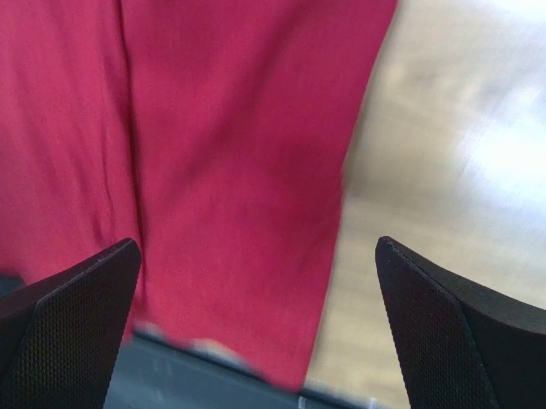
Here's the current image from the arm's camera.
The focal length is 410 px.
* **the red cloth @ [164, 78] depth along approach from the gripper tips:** 3.5 in
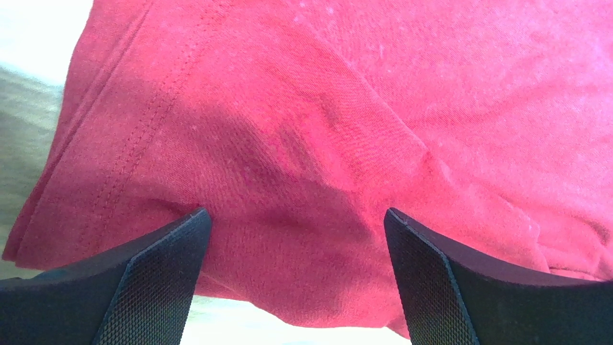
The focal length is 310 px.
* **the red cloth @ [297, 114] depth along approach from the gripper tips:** 1.5 in
